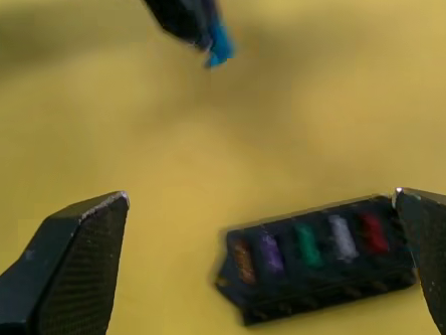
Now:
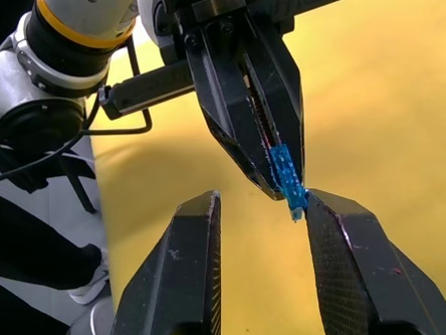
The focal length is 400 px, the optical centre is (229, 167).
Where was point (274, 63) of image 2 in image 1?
moved
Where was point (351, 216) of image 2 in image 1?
on the gripper
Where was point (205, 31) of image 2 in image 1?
moved
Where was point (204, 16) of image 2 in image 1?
moved
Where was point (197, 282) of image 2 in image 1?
on the gripper
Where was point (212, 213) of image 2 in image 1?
on the gripper
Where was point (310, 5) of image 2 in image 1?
out of view
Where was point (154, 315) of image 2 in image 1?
on the gripper
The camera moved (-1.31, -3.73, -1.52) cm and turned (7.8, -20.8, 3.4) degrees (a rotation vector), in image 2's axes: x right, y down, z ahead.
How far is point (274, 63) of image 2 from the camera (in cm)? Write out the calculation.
Match in image 1: it moved, so can't triangulate
Estimated depth ≈ 13.5 cm
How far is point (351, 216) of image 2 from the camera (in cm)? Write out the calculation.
Match in image 1: it moves with the camera, so can't triangulate
Estimated depth ≈ 7.6 cm
